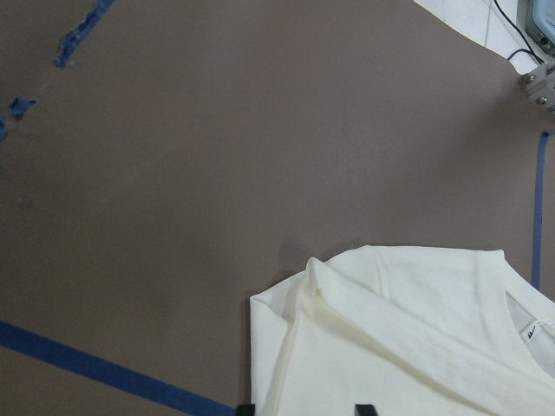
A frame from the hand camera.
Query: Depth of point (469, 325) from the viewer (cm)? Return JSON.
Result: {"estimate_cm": 30.3}
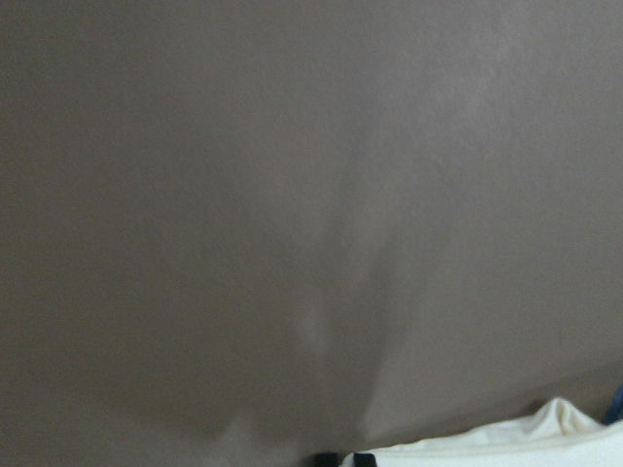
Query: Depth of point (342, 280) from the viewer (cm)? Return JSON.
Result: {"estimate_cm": 14.8}
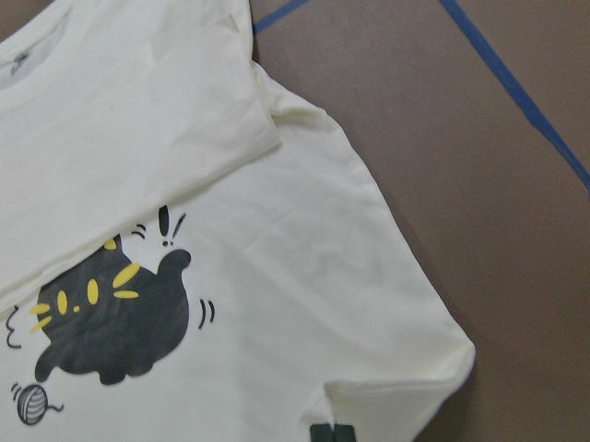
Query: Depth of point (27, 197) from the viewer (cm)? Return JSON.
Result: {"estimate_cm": 39.4}
